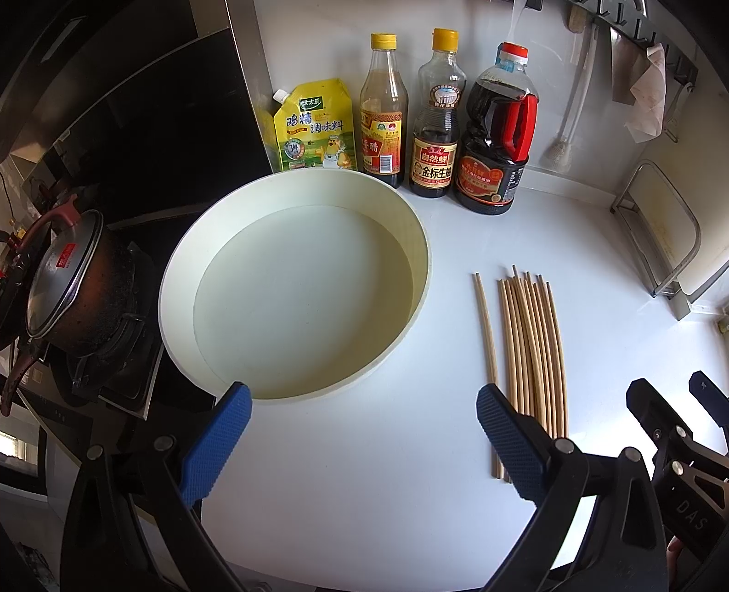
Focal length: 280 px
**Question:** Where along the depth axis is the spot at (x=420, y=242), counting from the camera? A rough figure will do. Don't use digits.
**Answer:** twenty-seven centimetres

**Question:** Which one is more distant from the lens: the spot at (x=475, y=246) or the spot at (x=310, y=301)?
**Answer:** the spot at (x=475, y=246)

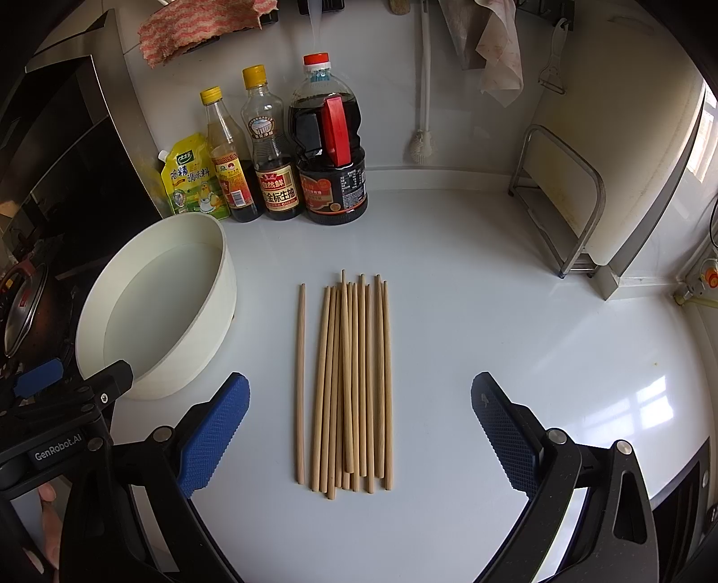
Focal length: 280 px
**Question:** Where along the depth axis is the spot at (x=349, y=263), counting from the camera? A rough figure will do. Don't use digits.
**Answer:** thirty-seven centimetres

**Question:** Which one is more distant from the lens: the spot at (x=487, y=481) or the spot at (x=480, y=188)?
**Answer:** the spot at (x=480, y=188)

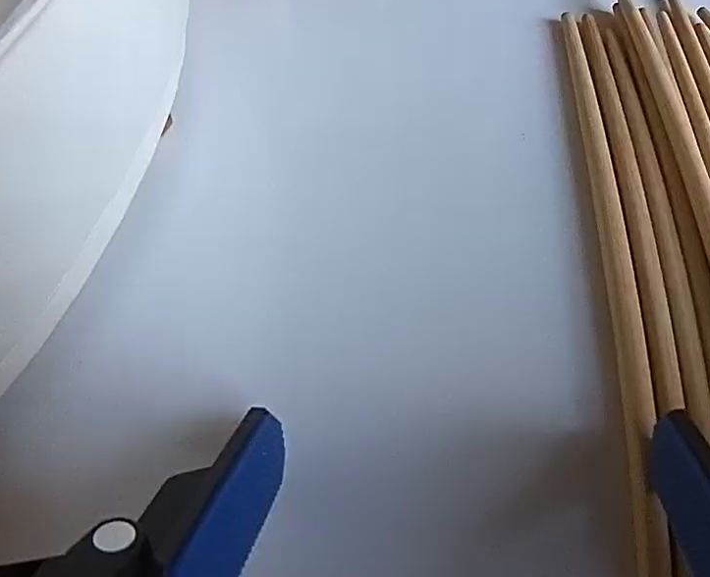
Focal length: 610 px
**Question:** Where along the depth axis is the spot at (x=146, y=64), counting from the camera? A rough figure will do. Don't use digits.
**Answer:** thirteen centimetres

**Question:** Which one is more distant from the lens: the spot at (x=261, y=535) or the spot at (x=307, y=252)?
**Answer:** the spot at (x=307, y=252)

